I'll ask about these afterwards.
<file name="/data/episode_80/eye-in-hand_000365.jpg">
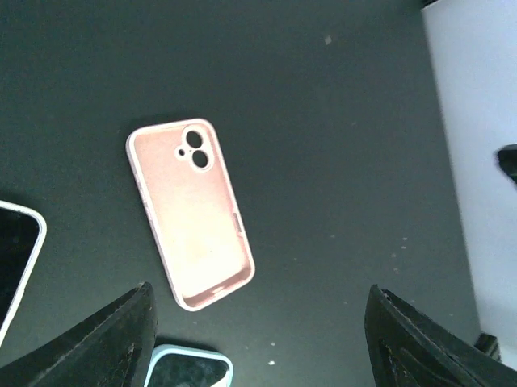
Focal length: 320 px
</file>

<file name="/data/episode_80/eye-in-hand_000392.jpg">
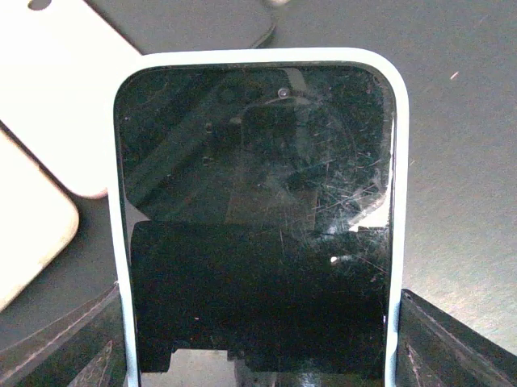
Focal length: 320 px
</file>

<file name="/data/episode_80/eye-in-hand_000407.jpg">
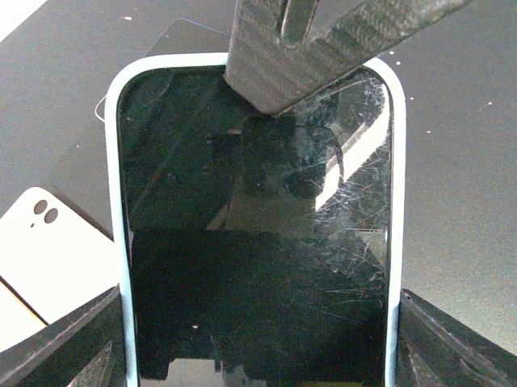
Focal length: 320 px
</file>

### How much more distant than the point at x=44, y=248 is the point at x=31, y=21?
Roughly 134mm farther from the camera.

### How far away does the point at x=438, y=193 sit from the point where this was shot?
Approximately 240mm.

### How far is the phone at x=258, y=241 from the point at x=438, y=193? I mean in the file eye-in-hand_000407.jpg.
Around 211mm.

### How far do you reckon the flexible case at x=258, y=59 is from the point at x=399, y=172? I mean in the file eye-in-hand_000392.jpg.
44mm or so.

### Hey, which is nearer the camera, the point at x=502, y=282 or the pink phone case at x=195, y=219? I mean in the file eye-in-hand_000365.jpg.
The nearer one is the pink phone case at x=195, y=219.

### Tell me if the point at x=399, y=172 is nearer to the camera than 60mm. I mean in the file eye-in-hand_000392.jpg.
No.

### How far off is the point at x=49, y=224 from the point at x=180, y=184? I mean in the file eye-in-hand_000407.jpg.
About 270mm, straight-line.

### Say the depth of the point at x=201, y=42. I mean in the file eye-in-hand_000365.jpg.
Depth: 288mm.

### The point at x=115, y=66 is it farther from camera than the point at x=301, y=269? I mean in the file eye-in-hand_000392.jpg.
Yes.

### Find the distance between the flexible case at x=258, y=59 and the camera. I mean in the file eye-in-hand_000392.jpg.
Around 75mm.

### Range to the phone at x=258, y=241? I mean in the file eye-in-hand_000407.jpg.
Its depth is about 80mm.

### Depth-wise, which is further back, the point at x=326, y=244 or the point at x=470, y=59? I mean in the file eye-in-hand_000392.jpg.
The point at x=470, y=59.

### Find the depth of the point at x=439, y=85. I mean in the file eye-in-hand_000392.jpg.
That's 180mm.

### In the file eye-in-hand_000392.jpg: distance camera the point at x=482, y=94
179mm from the camera.

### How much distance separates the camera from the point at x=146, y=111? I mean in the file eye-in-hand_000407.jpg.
It's 78mm away.

